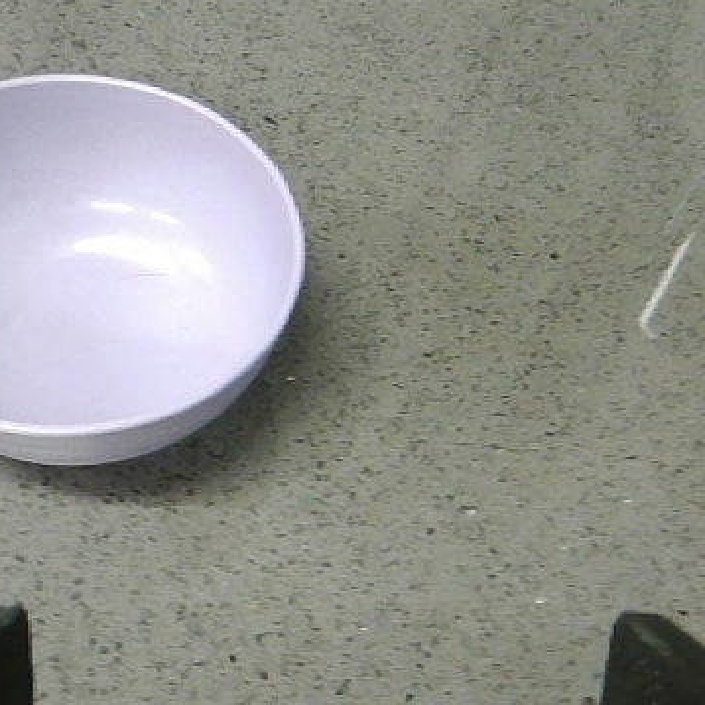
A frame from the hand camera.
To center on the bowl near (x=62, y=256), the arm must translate left.
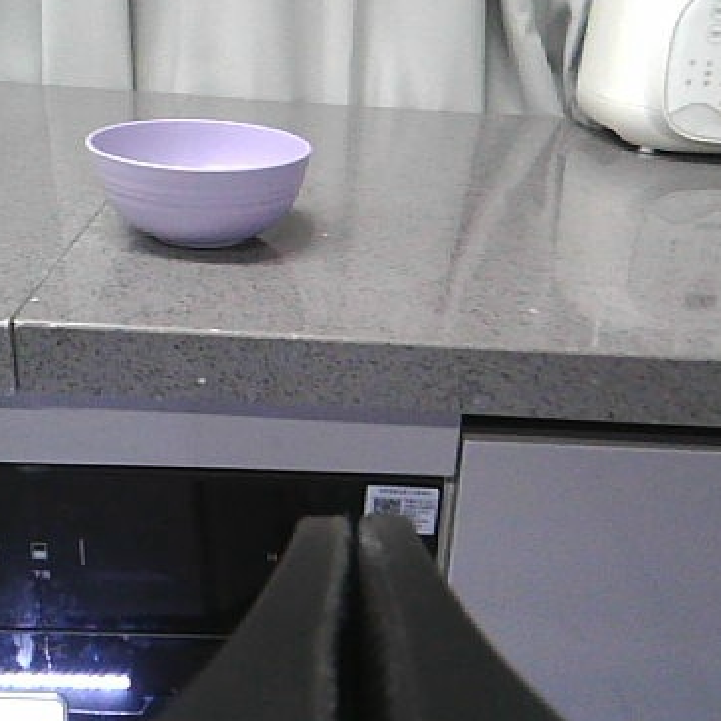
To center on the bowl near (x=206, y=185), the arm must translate left.
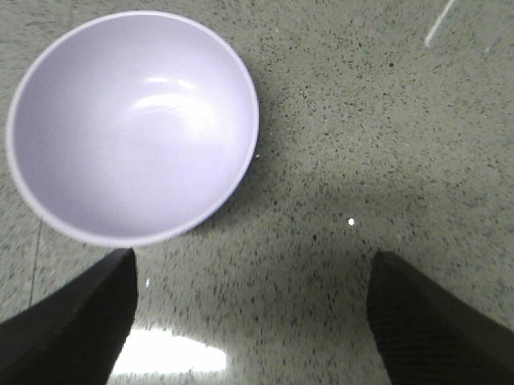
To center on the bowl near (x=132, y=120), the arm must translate left.
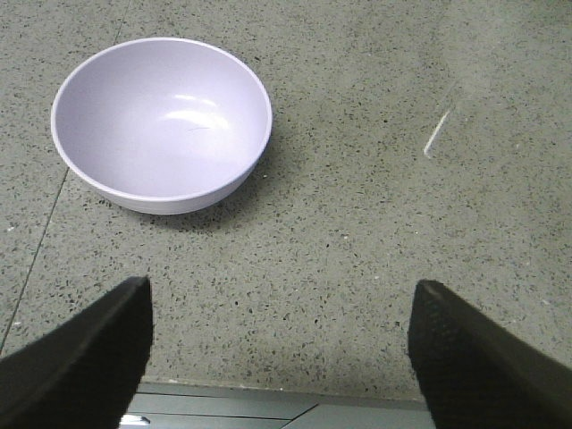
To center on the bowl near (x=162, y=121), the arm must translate left.
